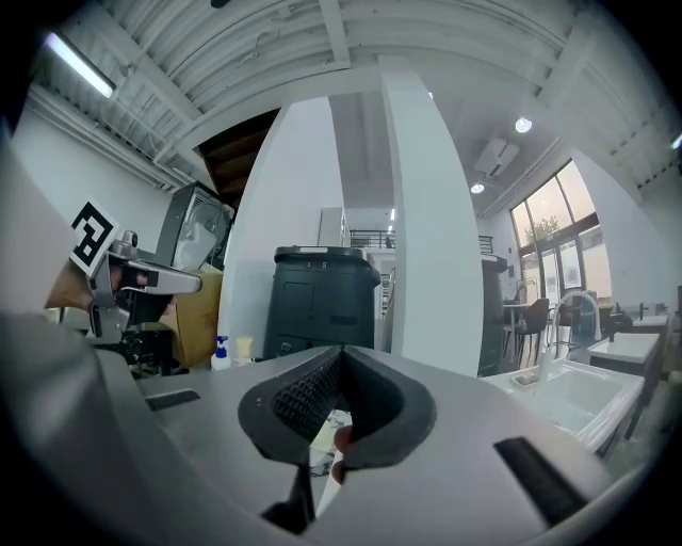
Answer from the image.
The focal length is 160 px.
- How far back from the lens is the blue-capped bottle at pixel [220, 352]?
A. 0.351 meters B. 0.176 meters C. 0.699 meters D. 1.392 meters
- A. 0.351 meters
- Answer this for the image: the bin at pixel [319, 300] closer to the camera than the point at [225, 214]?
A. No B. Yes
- B. Yes
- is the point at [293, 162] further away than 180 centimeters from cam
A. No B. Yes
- A. No
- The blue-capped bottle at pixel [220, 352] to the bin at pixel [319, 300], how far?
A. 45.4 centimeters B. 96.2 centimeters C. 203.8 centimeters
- A. 45.4 centimeters
